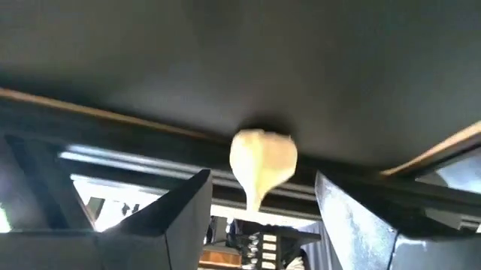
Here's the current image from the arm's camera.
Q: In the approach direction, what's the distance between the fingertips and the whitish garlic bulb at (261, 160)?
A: approx. 0.6 cm
